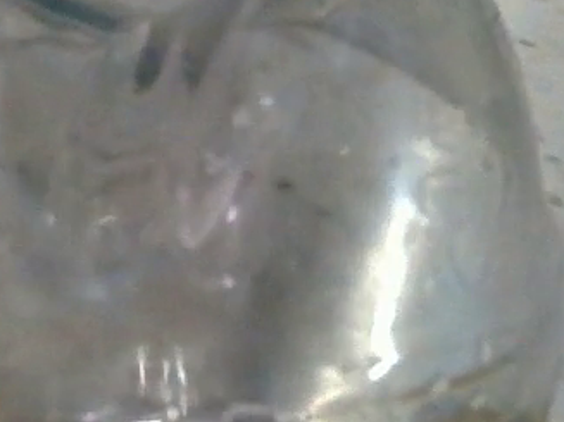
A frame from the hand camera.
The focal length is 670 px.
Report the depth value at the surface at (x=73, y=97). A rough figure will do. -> Looks like 90 millimeters.
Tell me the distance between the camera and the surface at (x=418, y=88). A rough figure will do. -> Estimated at 106 millimeters.
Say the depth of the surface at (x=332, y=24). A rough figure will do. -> Roughly 100 millimeters from the viewpoint.
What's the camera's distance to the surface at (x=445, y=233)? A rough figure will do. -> 113 millimeters or so.
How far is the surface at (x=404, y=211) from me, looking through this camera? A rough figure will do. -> I'd estimate 109 millimeters.
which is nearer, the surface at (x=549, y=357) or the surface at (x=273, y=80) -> The surface at (x=273, y=80) sits closer.
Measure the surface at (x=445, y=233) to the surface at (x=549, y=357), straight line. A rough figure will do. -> It's about 33 millimeters.
